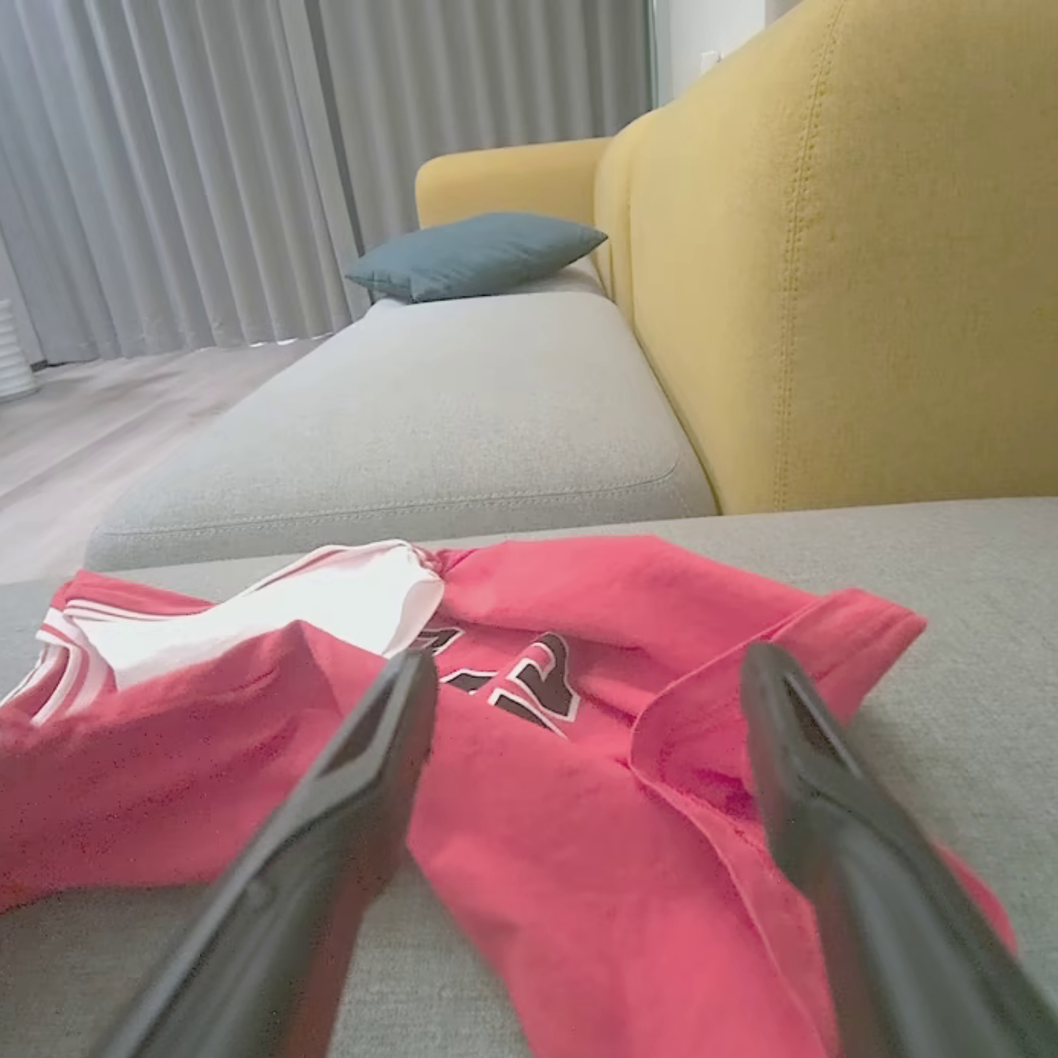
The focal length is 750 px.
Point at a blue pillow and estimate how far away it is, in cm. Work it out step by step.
Position in the image: (472, 257)
Edges: (362, 286), (591, 227)
Size in the image = √((591 - 362)² + (286 - 227)²) = 236 px
True size ≈ 54.5 cm
Depth = focal length · true size / size in the image = 750 · 54.5 / 236 = 173.2 cm
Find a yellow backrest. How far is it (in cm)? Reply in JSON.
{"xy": [906, 203], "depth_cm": 46.1}
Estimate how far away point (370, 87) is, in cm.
312.1
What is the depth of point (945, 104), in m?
0.437
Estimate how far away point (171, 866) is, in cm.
22.1
